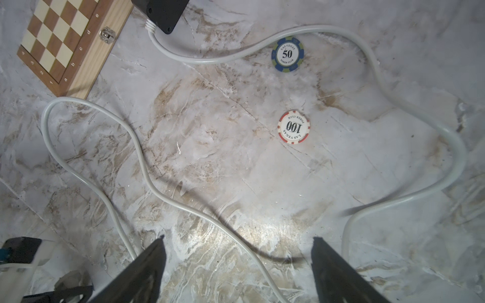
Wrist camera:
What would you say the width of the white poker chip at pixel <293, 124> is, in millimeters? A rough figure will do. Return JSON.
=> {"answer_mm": 40}
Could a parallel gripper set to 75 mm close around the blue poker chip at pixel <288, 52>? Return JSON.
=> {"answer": true}
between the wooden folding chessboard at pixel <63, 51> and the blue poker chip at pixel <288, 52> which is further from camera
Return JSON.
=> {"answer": "wooden folding chessboard"}
